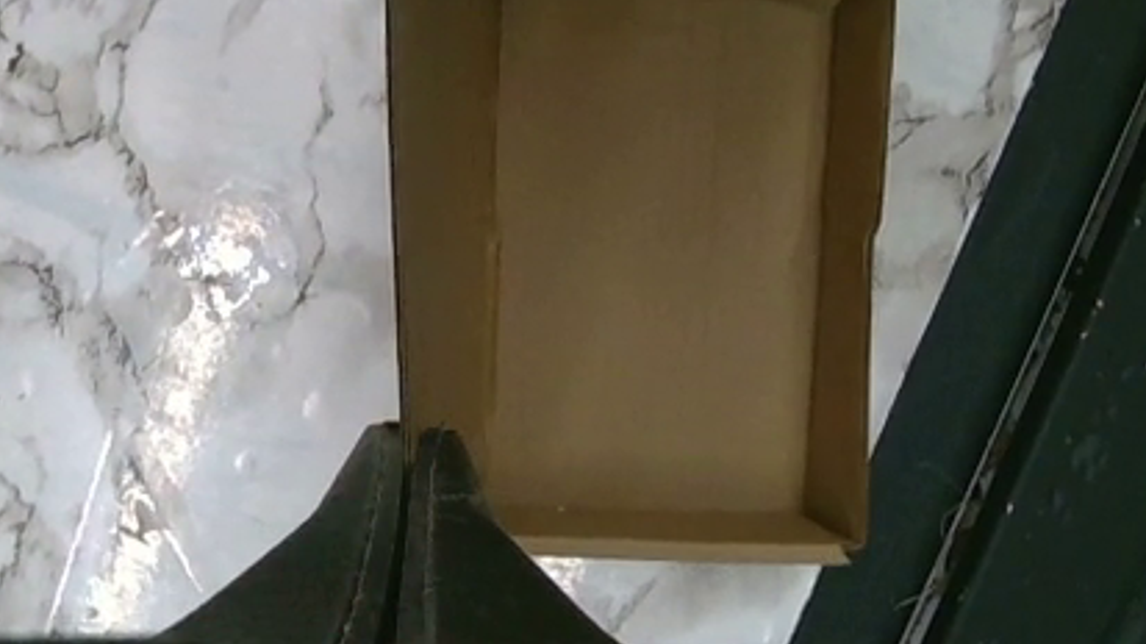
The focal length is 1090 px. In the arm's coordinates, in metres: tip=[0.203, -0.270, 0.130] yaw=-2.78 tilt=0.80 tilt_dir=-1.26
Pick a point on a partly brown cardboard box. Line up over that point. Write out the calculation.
Partly brown cardboard box: at (636, 106)
Where the gripper would land: (414, 354)
Error right in the picture ≈ 0.051 m
Error up in the picture ≈ 0.059 m
Picture right, in the arm's axes = (cos(yaw), sin(yaw)) = (cos(-2.78), sin(-2.78)) = (-0.935, -0.354)
Picture up, in the arm's axes = (-sin(yaw), cos(yaw)) = (0.354, -0.935)
Move = error right · picture right + error up · picture up = 0.051 · (-0.935, -0.354) + 0.059 · (0.354, -0.935) = (-0.027, -0.073) m
Goal = tip + move = (0.203, -0.270) + (-0.027, -0.073) = (0.176, -0.343) m
Distance to move = √((-0.027)² + (-0.073)²) = 0.078 m
Already lined up (within 0.02 m)? 0.078 ≥ 0.02, so no
